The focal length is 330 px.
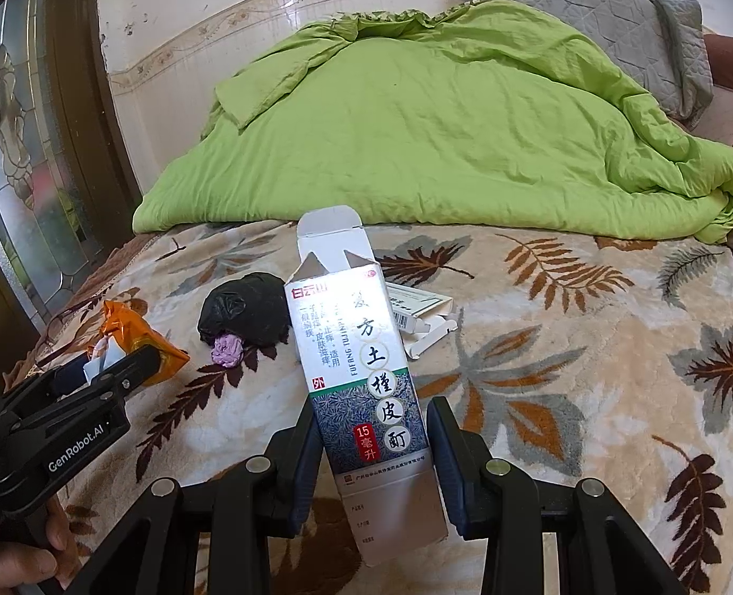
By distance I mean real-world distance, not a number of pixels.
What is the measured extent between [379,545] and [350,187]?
42.7 cm

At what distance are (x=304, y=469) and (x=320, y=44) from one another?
680 mm

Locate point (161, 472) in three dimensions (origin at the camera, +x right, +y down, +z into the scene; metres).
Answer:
(-0.148, 0.122, 0.174)

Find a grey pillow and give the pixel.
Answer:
(619, 32)

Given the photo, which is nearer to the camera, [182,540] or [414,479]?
[182,540]

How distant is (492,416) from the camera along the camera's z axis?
0.623 feet

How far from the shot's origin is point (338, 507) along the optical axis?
0.507 feet

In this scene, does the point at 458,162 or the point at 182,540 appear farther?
the point at 458,162

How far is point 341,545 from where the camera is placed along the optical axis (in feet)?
0.442

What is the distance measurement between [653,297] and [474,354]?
22.9 cm

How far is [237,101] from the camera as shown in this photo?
20.42 inches

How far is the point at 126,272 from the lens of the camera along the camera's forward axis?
1.539 ft

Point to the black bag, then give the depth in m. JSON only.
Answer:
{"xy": [248, 308], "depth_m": 0.247}

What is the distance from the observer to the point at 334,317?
0.107 metres

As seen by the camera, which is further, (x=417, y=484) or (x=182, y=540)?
(x=417, y=484)

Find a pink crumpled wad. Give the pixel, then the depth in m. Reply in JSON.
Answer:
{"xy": [227, 350], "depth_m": 0.252}

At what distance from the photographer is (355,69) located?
1.582 ft

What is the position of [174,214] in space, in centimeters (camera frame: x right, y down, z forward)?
(-35.4, -15.9, 51.7)

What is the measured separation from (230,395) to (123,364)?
0.339 feet

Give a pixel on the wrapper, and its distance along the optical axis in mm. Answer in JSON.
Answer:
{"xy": [136, 334], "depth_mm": 163}

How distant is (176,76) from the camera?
731 millimetres
